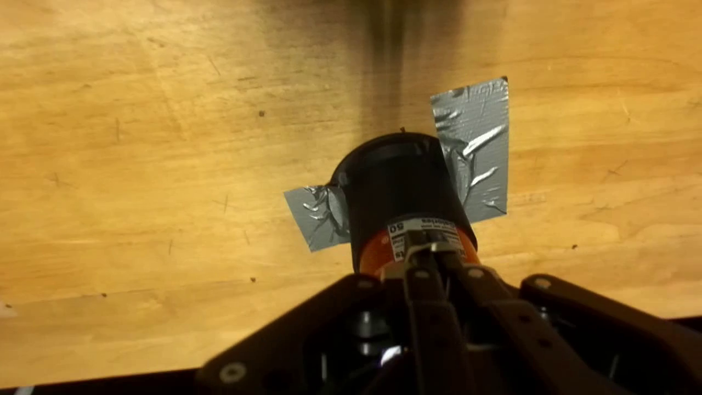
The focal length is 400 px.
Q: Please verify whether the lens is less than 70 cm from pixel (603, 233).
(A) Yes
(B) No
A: (A)
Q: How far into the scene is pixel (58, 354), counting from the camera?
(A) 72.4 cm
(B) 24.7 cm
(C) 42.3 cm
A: (C)
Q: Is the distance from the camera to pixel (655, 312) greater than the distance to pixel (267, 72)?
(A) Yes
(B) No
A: (A)
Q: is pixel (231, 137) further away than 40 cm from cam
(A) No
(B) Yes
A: (A)
